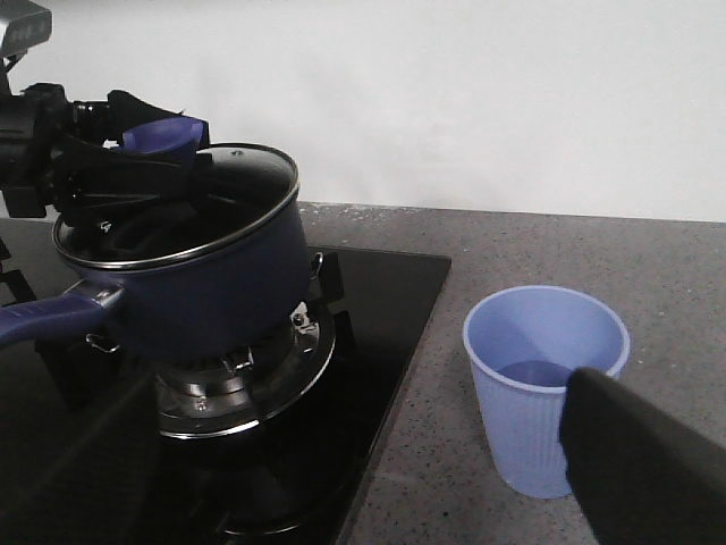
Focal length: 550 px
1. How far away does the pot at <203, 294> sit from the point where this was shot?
~12.5 inches
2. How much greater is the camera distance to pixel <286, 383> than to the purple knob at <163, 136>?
~2.4 inches
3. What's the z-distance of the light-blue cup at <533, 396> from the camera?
~10.3 inches
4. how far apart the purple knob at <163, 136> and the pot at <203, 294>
~4.3 inches
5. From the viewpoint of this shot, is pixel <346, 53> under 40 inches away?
yes
